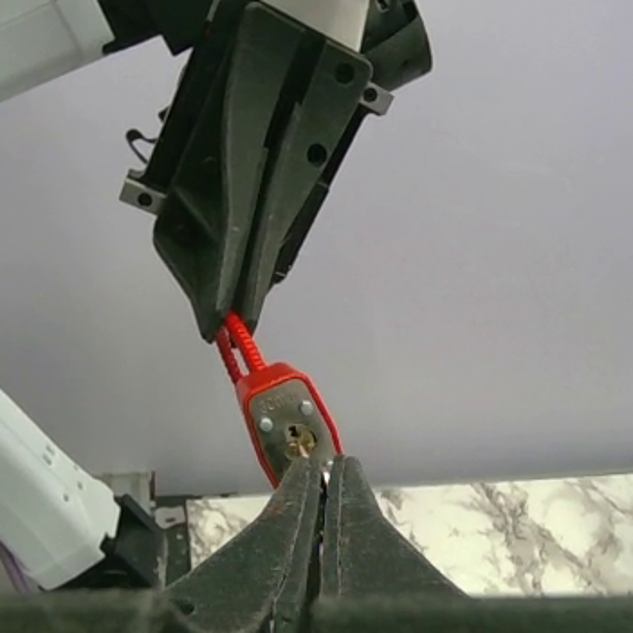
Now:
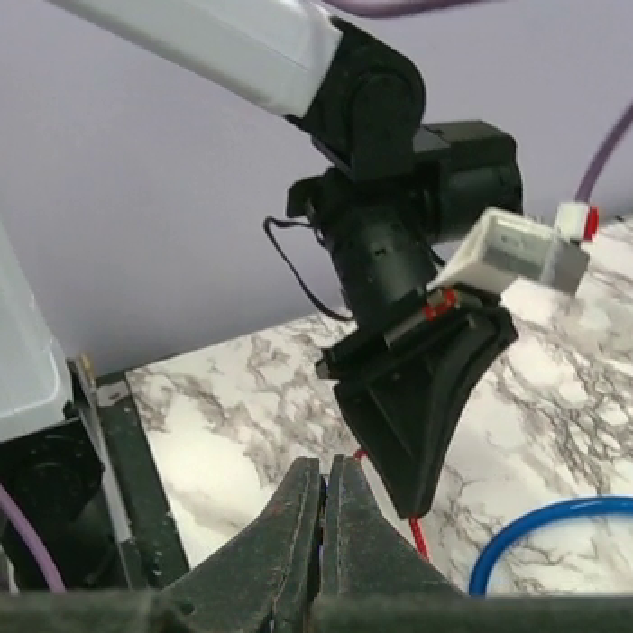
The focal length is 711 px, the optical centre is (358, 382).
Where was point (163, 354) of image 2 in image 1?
[222, 489]
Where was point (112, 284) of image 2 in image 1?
[199, 418]
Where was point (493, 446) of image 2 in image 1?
out of view
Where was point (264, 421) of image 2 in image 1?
hidden
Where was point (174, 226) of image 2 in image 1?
hidden
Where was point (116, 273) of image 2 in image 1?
[205, 409]
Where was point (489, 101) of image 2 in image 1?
[571, 338]
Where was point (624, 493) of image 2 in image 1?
out of view
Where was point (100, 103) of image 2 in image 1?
hidden
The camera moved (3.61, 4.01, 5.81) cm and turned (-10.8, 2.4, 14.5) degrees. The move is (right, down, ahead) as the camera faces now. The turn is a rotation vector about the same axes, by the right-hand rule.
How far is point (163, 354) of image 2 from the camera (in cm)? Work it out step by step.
Match in image 1: (222, 489)
Lens distortion: small
With the camera's turn undone = (222, 489) rotated by (10.8, -2.4, -14.5) degrees = (208, 390)
Parallax in x = 208 − 163 = 45 px
Pixels from centre = 208 − 358 = -150 px
Depth = (focal length × move right − pixels from centre × move ahead) ÷ parallax = (711 × 3.61 − (-150) × 5.81) ÷ 45 = (2566.71 − (-871.5)) ÷ 45 = 3438.21 ÷ 45 = 76.4 cm
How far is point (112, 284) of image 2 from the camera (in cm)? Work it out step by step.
Match in image 1: (199, 418)
Lens distortion: small
With the camera's turn undone = (199, 418) rotated by (10.8, -2.4, -14.5) degrees = (164, 328)
Parallax in x = 164 − 112 = 52 px
Pixels from centre = 164 − 358 = -194 px
Depth = (focal length × move right − pixels from centre × move ahead) ÷ parallax = (711 × 3.61 − (-194) × 5.81) ÷ 52 = (2566.71 − (-1127.14)) ÷ 52 = 3693.85 ÷ 52 = 71.0 cm
